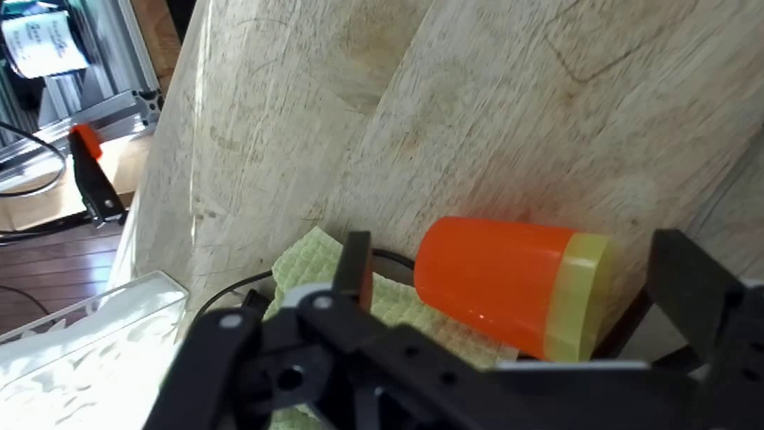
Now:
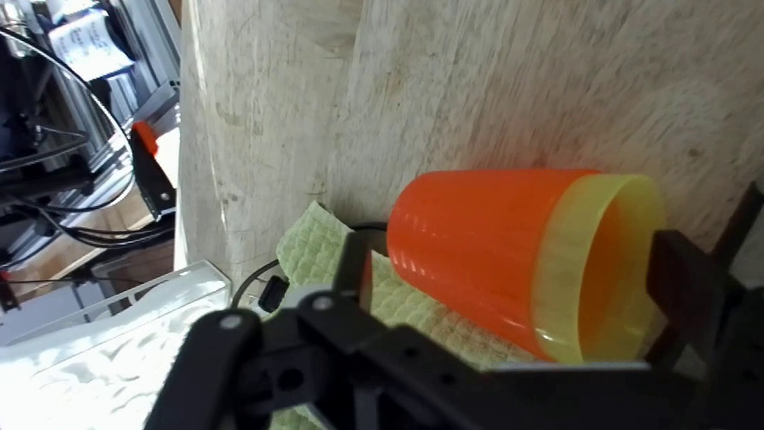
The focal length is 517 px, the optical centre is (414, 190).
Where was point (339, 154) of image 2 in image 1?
[343, 189]
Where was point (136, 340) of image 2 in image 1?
[99, 349]
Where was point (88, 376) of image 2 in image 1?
[50, 385]
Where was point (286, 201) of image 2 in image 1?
[275, 223]
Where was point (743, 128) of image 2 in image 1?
[666, 211]
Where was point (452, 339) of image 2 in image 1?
[452, 343]
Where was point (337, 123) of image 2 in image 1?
[347, 164]
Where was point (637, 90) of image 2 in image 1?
[603, 177]
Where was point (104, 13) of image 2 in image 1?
[65, 13]
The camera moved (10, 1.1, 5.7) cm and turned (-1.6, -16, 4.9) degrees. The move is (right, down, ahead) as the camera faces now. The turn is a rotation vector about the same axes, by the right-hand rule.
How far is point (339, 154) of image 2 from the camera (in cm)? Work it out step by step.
In image 1: (343, 189)
Lens distortion: small
Without the rotation = (343, 189) rotated by (1.6, 16, -4.9) degrees = (488, 174)
Disparity in x = 488 - 339 = 149 px
Pixels from centre = 488 - 414 = 74 px
Depth = (focal length * move right - pixels from centre * move ahead) / disparity = (517 * 10 - 74 * 5.7) / 149 = (5170 - 421.8) / 149 = 4748.2 / 149 = 31.9 cm
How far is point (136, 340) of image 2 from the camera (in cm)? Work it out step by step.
In image 1: (99, 349)
Lens distortion: small
Without the rotation = (99, 349) rotated by (1.6, 16, -4.9) degrees = (285, 334)
Disparity in x = 285 - 136 = 149 px
Pixels from centre = 285 - 414 = -129 px
Depth = (focal length * move right - pixels from centre * move ahead) / disparity = (517 * 10 - (-129) * 5.7) / 149 = (5170 - (-735.3)) / 149 = 5905.3 / 149 = 39.6 cm
